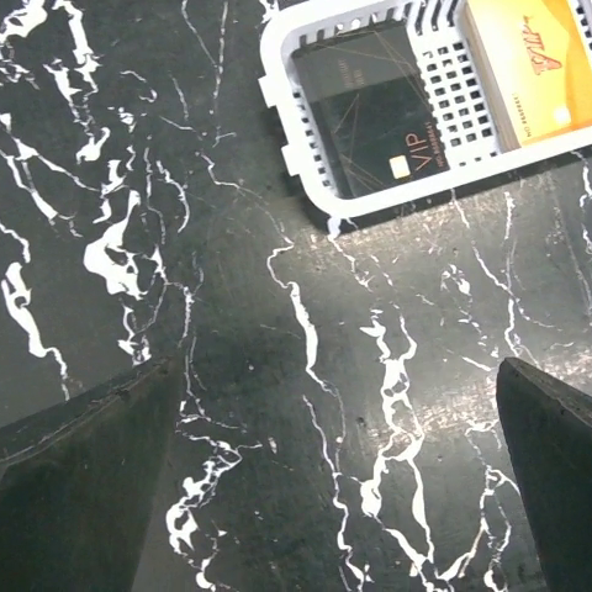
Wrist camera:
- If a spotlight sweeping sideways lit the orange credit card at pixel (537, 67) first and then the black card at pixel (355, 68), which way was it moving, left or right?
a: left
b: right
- a: left
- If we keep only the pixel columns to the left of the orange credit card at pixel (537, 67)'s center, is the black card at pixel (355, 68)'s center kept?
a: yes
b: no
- a: yes
